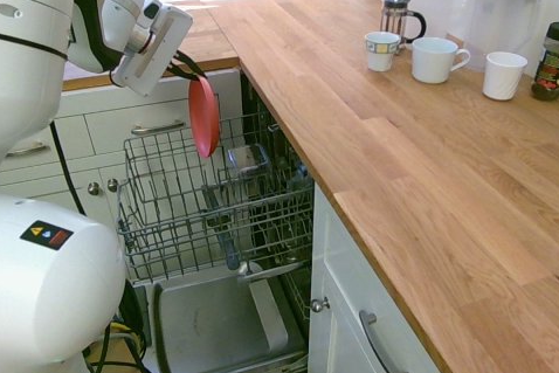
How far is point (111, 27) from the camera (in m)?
0.755
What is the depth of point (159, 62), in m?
0.955
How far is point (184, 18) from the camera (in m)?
0.952
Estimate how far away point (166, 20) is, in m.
0.936
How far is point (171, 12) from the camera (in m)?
0.929
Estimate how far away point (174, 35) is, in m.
0.954
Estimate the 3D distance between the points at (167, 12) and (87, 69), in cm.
22.9
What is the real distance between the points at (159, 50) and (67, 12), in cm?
31.5
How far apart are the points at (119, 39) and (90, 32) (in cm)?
9.5
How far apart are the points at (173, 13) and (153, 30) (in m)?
0.055
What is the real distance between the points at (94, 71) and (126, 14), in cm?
11.3
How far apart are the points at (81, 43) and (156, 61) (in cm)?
24.7
